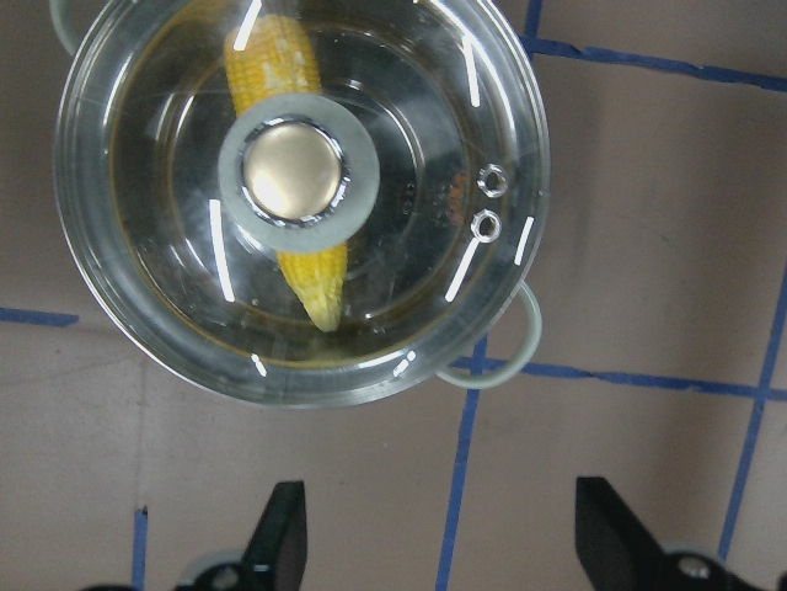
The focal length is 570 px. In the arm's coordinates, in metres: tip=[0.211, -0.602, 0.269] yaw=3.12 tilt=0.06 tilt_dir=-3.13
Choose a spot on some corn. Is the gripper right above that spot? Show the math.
Corn: pixel (274, 64)
Spot straight below the gripper: (402, 373)
Offset right in the picture ≈ -0.063 m
Offset up in the picture ≈ 0.167 m
Picture right, in the arm's axes = (cos(yaw), sin(yaw)) = (cos(3.12), sin(3.12)) = (-1.000, 0.022)
Picture up, in the arm's axes = (-sin(yaw), cos(yaw)) = (-0.022, -1.000)
Move = offset right * picture right + offset up * picture up = -0.063 * (-1.000, 0.022) + 0.167 * (-0.022, -1.000) = (0.059, -0.168) m
Goal = tip + move = (0.211, -0.602) + (0.059, -0.168) = (0.270, -0.770) m
Length of the move = sqrt(0.059^2 + (-0.168)^2) = 0.178 m
Lined up (within 0.02 m)? 0.178 >= 0.02, so no
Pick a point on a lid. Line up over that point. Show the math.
Lid: pixel (301, 184)
Spot straight below the gripper: (402, 373)
Offset right in the picture ≈ -0.041 m
Offset up in the picture ≈ 0.095 m
Picture right, in the arm's axes = (cos(yaw), sin(yaw)) = (cos(3.12), sin(3.12)) = (-1.000, 0.022)
Picture up, in the arm's axes = (-sin(yaw), cos(yaw)) = (-0.022, -1.000)
Move = offset right * picture right + offset up * picture up = -0.041 * (-1.000, 0.022) + 0.095 * (-0.022, -1.000) = (0.039, -0.096) m
Goal = tip + move = (0.211, -0.602) + (0.039, -0.096) = (0.250, -0.698) m
Length of the move = sqrt(0.039^2 + (-0.096)^2) = 0.104 m
Lined up before moving (within 0.02 m)? 0.104 >= 0.02, so no
